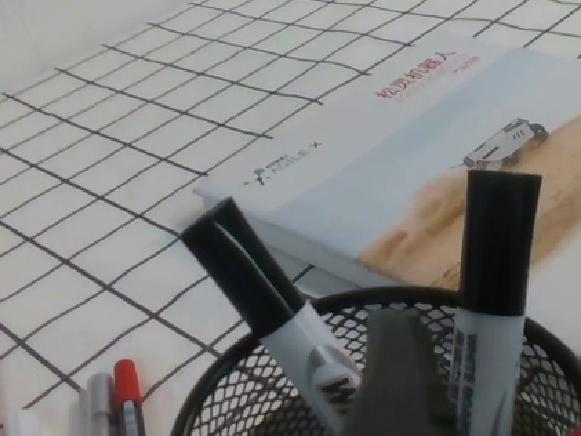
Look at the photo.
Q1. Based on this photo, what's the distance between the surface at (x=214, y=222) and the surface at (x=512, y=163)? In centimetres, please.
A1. Approx. 25.0 cm

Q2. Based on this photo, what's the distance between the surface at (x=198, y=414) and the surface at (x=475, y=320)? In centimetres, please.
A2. Approx. 6.5 cm

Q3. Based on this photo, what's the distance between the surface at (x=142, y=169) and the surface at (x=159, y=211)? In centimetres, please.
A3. Approx. 5.6 cm

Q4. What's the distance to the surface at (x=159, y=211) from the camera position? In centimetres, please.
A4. Approx. 45.8 cm

